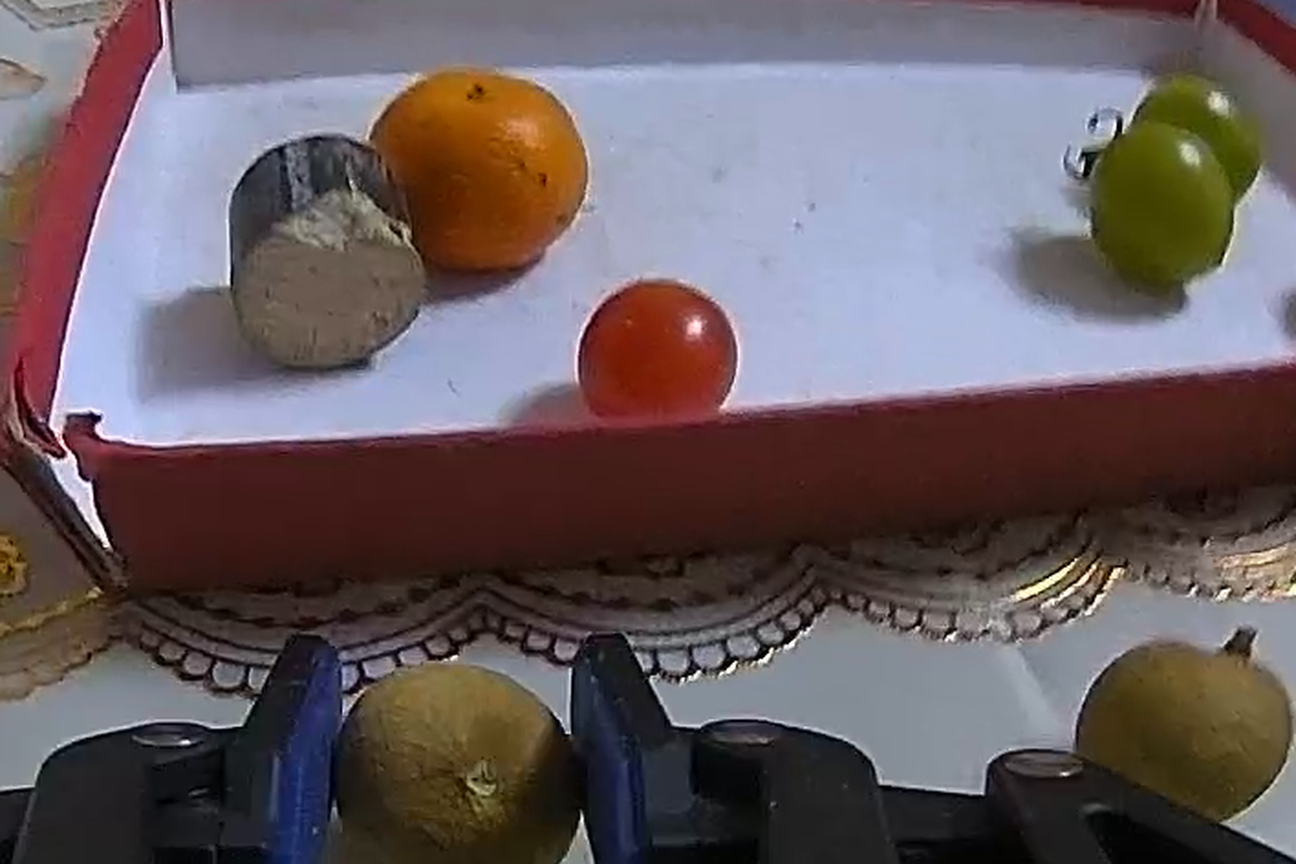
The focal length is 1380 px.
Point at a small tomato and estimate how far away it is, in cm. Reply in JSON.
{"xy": [656, 346], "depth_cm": 22.1}
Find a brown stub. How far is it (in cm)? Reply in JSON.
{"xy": [328, 279], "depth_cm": 23.3}
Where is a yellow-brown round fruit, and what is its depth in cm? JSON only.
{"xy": [458, 778], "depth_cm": 12.7}
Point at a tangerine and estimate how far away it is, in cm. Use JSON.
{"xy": [480, 171], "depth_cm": 25.9}
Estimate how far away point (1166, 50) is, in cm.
37.2
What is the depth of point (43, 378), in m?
0.199
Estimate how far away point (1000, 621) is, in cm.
19.7
